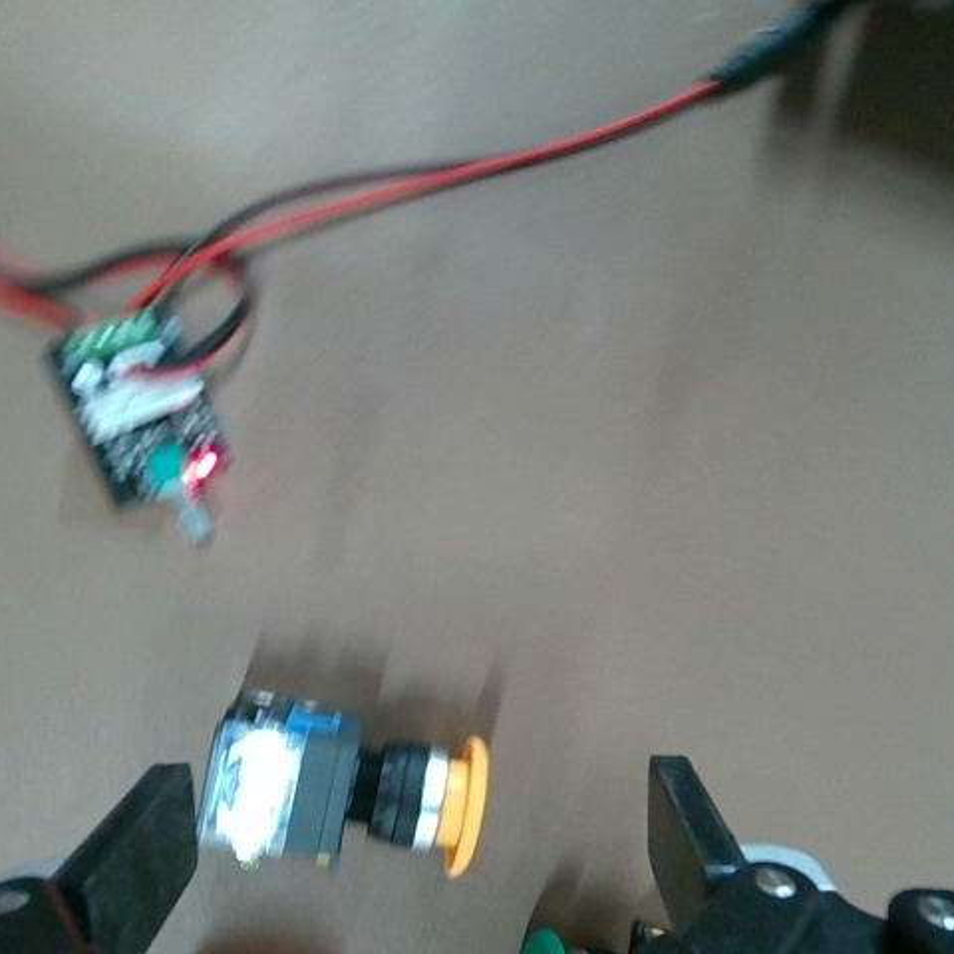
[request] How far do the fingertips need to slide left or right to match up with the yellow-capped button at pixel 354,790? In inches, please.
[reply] Best guess: 0.9 inches left.
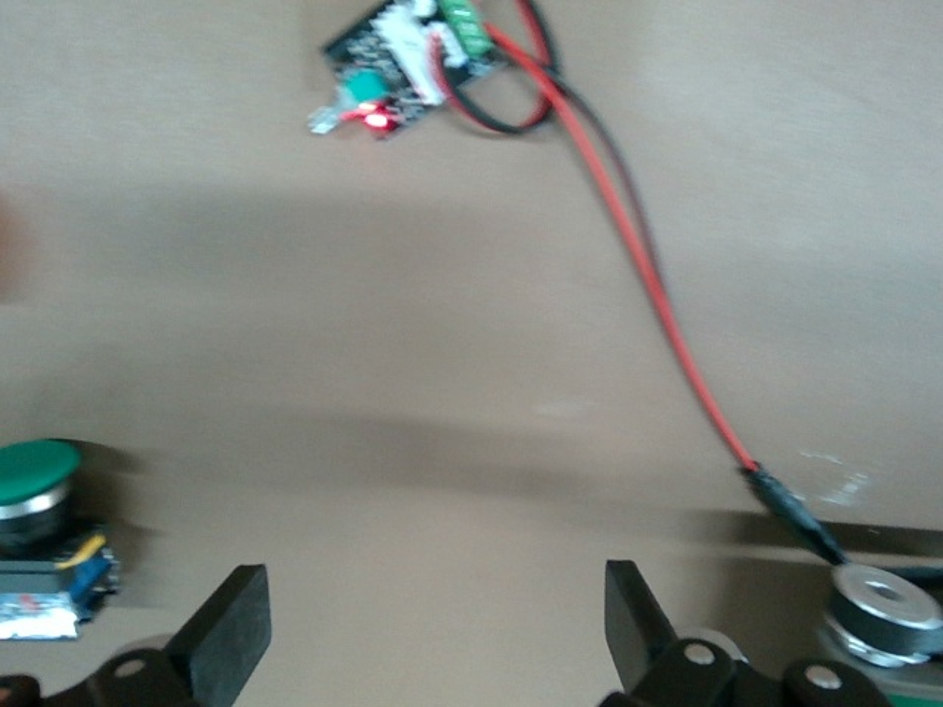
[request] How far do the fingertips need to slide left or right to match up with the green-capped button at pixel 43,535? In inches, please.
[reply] Best guess: 6.4 inches left.
